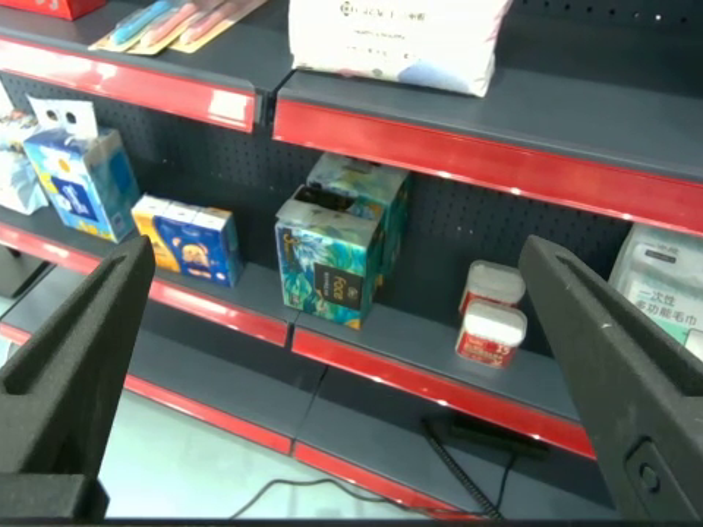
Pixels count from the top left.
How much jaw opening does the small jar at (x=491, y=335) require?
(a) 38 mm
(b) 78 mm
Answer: b
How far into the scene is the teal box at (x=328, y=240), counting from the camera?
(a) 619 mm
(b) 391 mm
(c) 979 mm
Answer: a
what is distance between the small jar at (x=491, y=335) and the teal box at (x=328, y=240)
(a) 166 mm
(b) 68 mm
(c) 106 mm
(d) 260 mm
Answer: d
